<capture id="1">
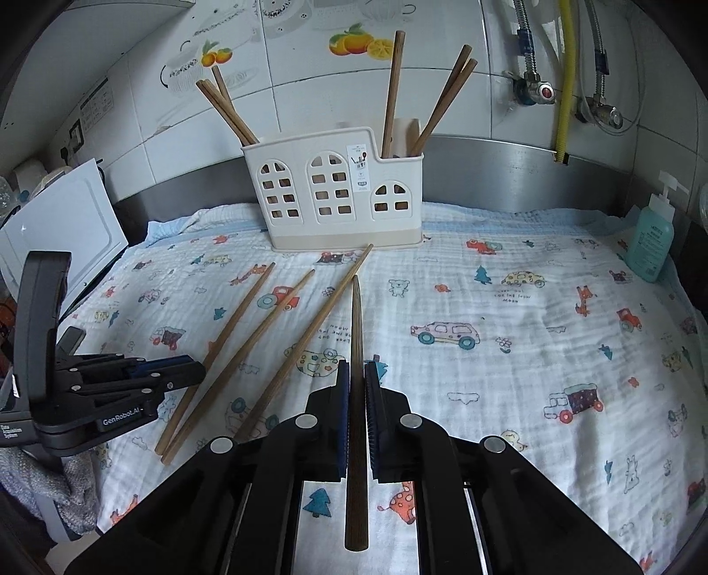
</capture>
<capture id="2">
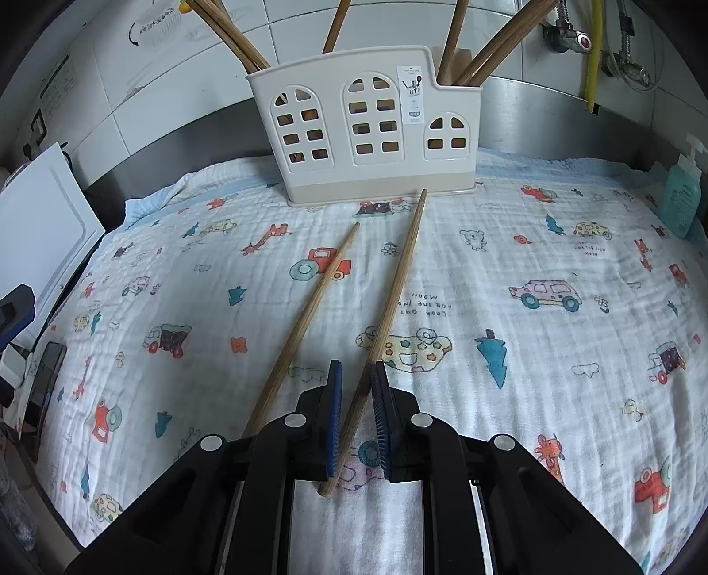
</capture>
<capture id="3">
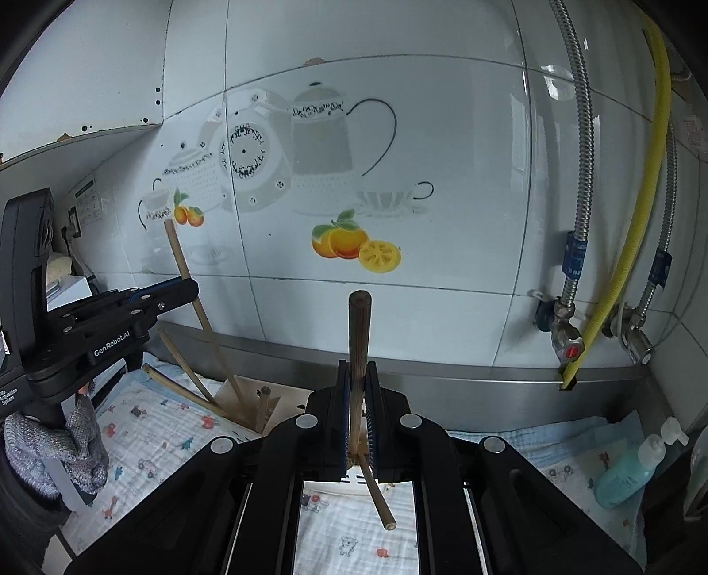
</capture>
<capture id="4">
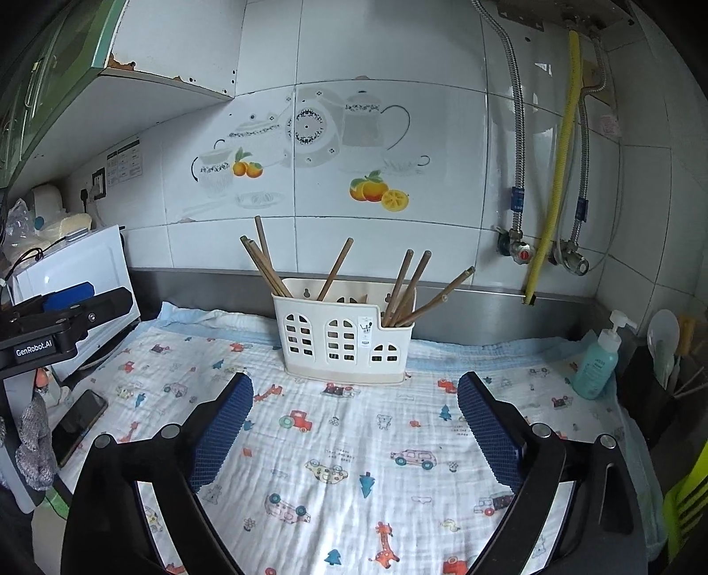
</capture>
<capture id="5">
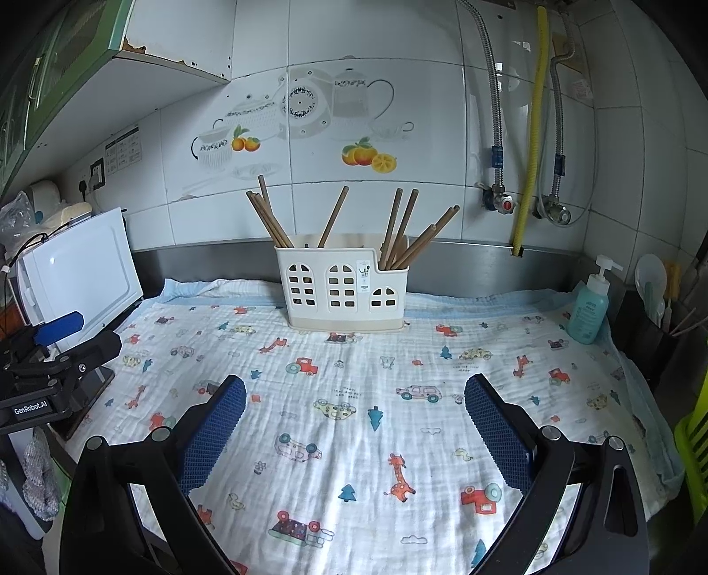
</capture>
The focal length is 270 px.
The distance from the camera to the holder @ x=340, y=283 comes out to 39.2 cm.
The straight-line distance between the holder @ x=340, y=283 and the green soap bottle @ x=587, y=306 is 43.2 cm.
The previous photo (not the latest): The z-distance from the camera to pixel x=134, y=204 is 49.0 cm.
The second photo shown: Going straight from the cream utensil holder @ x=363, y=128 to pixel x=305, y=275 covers 12.9 cm.
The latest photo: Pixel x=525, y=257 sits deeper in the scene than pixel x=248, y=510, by 28.8 cm.
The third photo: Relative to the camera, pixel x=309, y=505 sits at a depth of 27.1 cm.
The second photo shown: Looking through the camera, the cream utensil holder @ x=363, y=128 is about 19.0 cm away.
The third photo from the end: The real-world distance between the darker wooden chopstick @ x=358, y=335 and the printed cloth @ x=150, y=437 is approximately 48.6 cm.
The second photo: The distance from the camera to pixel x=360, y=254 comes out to 19.5 cm.
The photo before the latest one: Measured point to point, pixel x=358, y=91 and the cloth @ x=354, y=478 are 55.2 cm apart.
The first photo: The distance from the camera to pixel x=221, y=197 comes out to 43.2 cm.
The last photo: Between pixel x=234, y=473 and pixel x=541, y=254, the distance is 63.0 cm.
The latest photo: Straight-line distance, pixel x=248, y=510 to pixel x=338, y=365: 22.5 cm.
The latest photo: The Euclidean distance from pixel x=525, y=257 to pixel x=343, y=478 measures 50.8 cm.
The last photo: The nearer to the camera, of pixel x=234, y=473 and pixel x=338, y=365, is pixel x=234, y=473.
